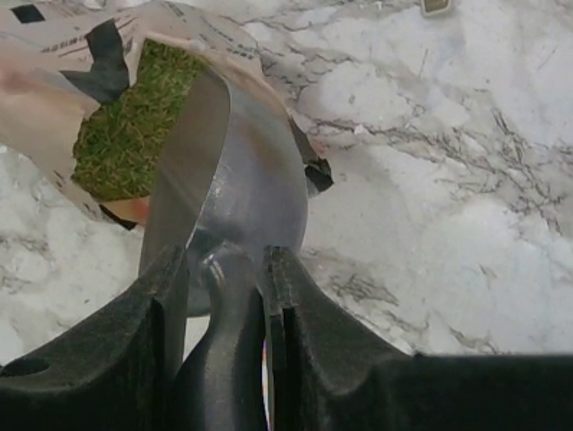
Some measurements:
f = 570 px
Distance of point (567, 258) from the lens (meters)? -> ~0.408 meters.
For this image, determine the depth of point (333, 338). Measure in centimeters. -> ~8.7 centimeters.
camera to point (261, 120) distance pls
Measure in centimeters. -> ~18.0 centimeters.
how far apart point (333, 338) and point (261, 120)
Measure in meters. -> ~0.106 meters.
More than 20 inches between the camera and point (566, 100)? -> No.
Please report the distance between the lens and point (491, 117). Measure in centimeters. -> ~40.5 centimeters.
